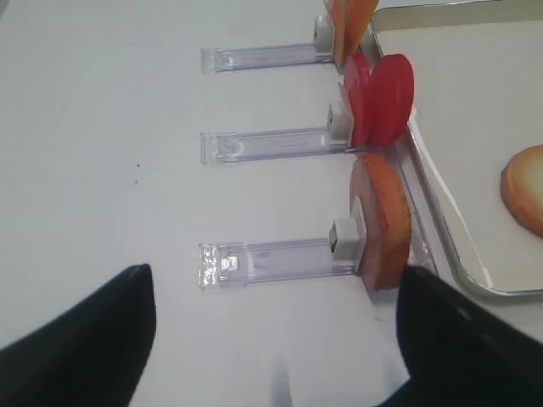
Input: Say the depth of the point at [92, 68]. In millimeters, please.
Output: Approx. 493 millimeters.
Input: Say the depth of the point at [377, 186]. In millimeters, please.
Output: Approx. 264 millimeters.
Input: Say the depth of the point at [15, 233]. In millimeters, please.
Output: Approx. 365 millimeters.
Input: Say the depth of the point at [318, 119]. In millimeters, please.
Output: Approx. 437 millimeters.
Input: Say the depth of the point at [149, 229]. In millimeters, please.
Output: Approx. 364 millimeters.
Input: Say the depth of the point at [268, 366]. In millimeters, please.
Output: Approx. 296 millimeters.
